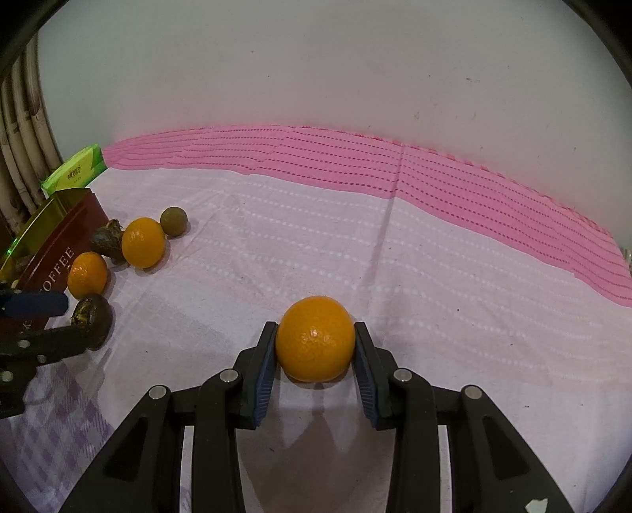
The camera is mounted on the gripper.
**Measure the pink mat at (435, 186) to the surface at (163, 322), straight line. In millimeters, please. Just the number.**
266

**depth check: the pink mat at (435, 186) vs the surface at (303, 138), which is farther**
surface at (303, 138)

**Tell me if the surface at (414, 282) is beyond 70 mm from the camera.**
yes

**Seen from the camera, which is farther off, the surface at (179, 130) or the surface at (320, 308)?**
surface at (179, 130)

**The surface at (163, 322) — depth? In millimeters, please. Just the number.**
130

